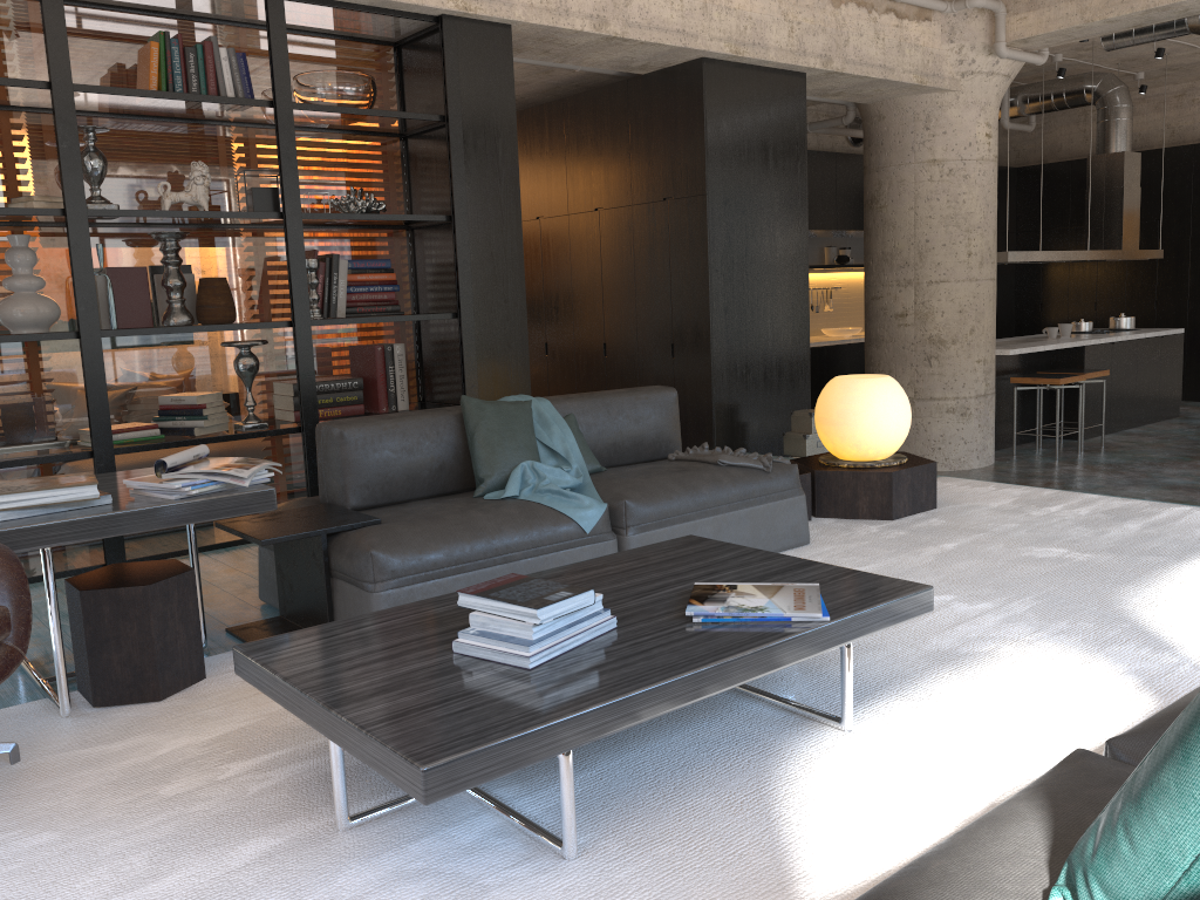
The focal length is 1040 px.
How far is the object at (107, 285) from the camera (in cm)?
481.3
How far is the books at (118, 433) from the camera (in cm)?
481.0
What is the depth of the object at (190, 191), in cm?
501.8
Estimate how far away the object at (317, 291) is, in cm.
521.8
